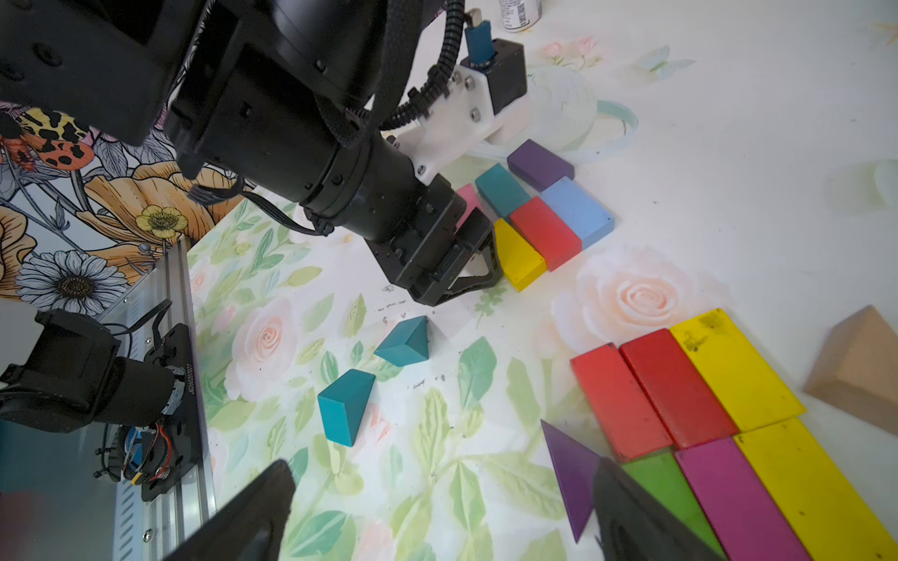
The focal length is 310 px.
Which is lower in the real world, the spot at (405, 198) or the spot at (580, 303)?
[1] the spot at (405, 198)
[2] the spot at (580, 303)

[2]

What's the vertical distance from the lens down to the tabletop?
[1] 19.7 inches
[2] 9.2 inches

[2]

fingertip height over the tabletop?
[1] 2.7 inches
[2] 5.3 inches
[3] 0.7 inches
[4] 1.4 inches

[2]

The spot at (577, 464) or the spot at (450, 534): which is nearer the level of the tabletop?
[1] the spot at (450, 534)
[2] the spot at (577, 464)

[1]

